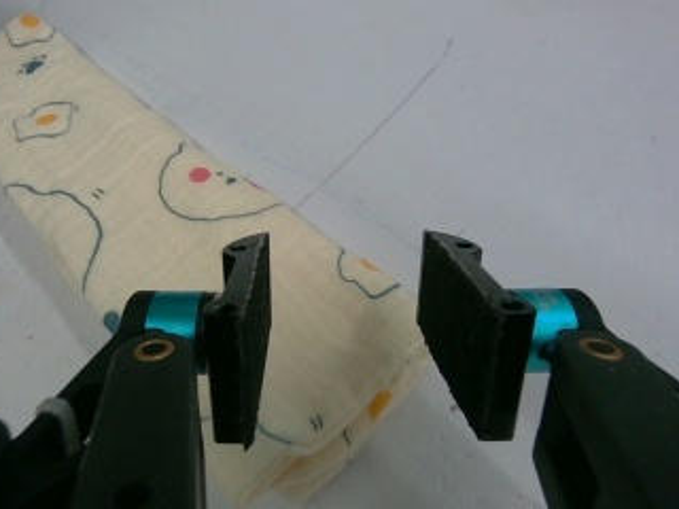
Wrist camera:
Query: Tell me the distance from the viewpoint to the point at (357, 238).
Result: I'd say 16.6 cm.
Query: From this vantage point, how far off is the point at (499, 79)?
Result: Depth: 19.1 cm.
Query: What's the distance between the point at (357, 238) and the point at (499, 79)?
Result: About 9.1 cm apart.
